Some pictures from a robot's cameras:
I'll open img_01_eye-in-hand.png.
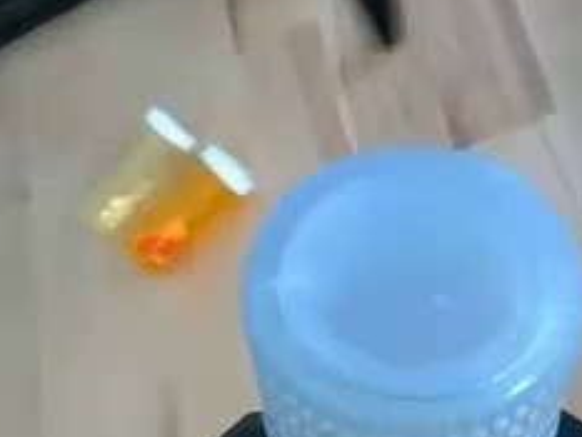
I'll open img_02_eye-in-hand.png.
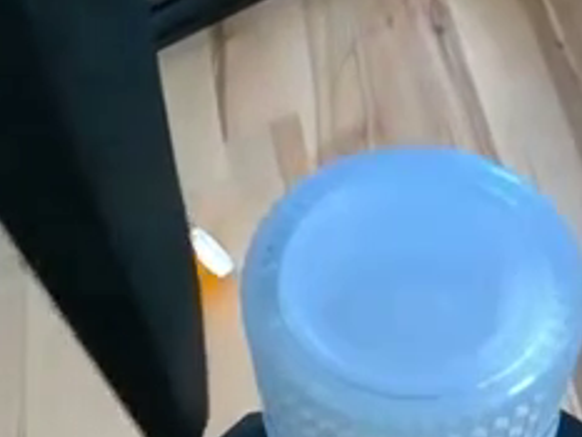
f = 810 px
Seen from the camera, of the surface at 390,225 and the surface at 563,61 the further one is the surface at 563,61.
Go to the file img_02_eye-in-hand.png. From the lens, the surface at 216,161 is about 43.0 cm away.
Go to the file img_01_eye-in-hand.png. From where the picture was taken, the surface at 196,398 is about 34.5 cm away.
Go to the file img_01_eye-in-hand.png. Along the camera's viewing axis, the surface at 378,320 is 7.2 cm out.
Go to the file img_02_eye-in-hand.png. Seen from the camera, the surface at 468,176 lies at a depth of 8.0 cm.
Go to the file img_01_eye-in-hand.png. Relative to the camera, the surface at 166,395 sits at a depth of 35.3 cm.
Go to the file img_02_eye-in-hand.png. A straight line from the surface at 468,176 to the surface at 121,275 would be 3.5 cm long.
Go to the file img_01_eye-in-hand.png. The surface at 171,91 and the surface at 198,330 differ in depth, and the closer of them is the surface at 198,330.
